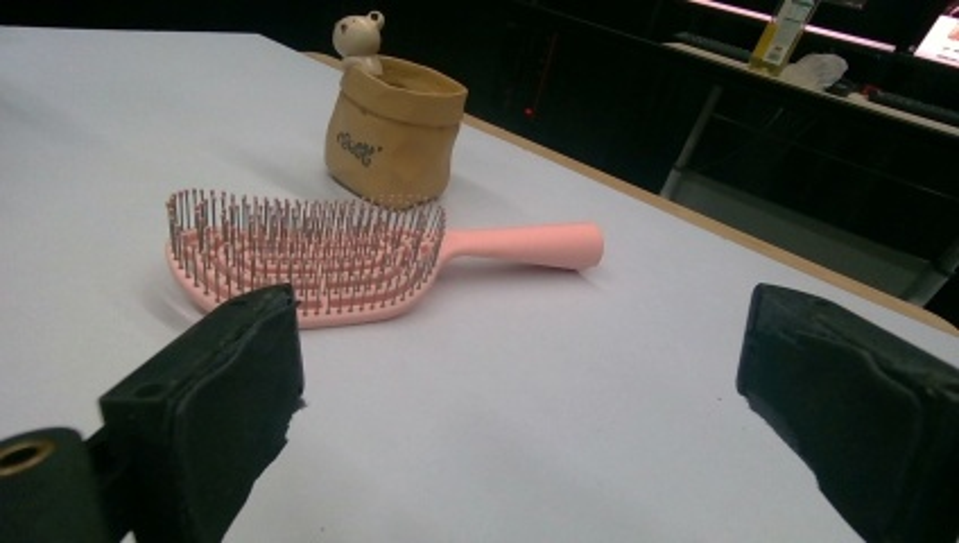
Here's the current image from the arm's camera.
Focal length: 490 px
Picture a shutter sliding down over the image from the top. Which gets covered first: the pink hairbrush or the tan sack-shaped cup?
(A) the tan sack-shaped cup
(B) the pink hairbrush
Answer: A
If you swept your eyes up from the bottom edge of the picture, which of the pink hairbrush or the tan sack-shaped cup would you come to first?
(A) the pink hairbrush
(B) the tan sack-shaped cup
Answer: A
